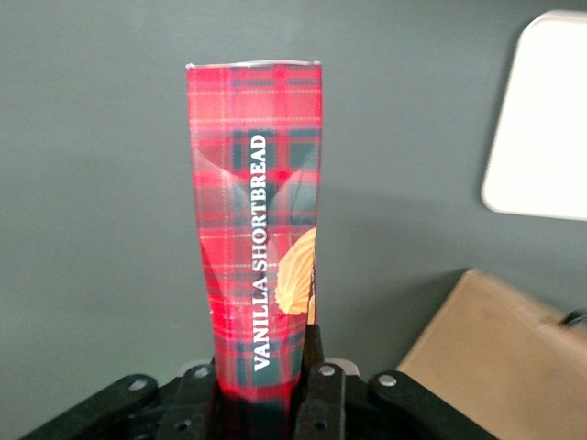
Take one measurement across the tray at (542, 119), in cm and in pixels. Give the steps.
Real span ≈ 27.4 cm
Opposite edges: (533, 19), (533, 215)
Span in the image = 215 - 19 = 196 px
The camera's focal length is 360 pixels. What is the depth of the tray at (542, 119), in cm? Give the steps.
Depth = focal length · real span / span in the image = 360 · 27.4 / 196 = 50.3 cm
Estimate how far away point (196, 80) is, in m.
0.091
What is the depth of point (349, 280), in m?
0.588
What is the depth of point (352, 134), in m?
0.518
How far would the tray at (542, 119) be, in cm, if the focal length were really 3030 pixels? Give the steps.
Depth = focal length · real span / span in the image = 3030 · 27.4 / 196 = 423.6 cm
